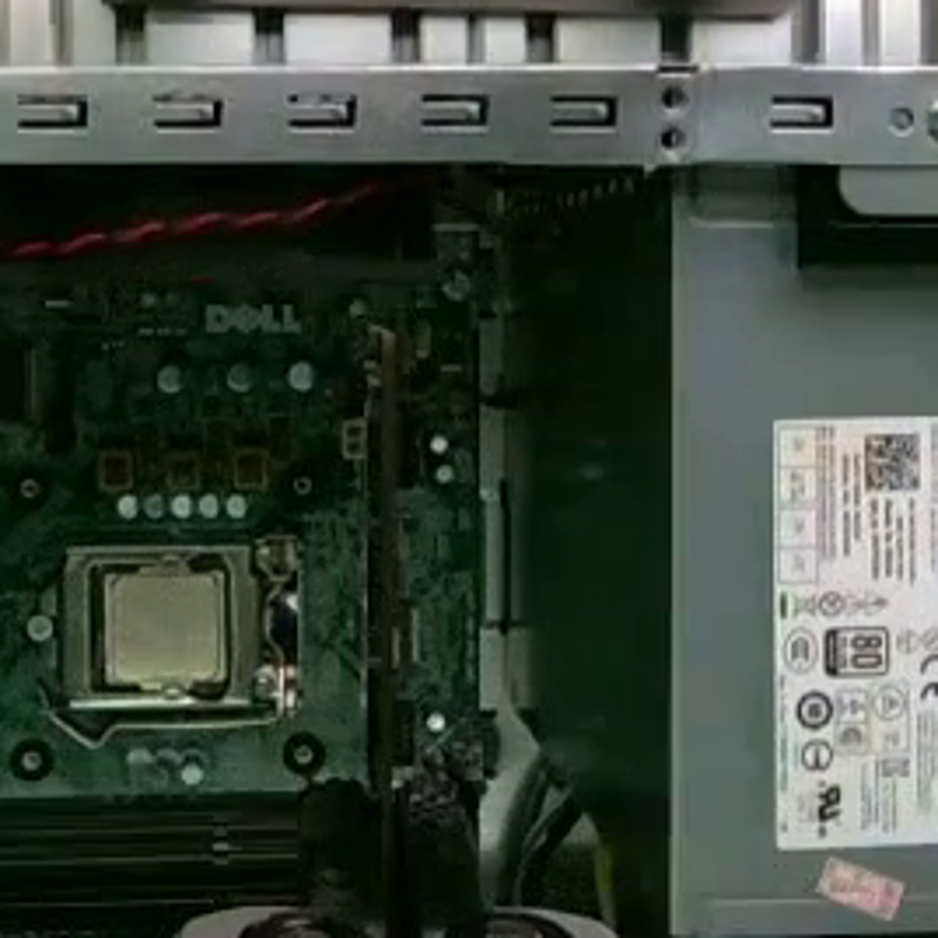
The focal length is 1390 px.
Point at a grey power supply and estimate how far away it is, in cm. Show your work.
Pixel: (876, 558)
Edges: (803, 257), (826, 932)
Span in pixels = √((826 - 803)² + (932 - 257)²) = 675 px
Real span ≈ 12.2 cm
Distance from the camera = focal length × real span / span in pixels = 1390 × 12.2 / 675 = 25.1 cm
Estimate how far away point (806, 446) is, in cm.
24.9
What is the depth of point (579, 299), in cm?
31.4
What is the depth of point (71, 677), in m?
0.38
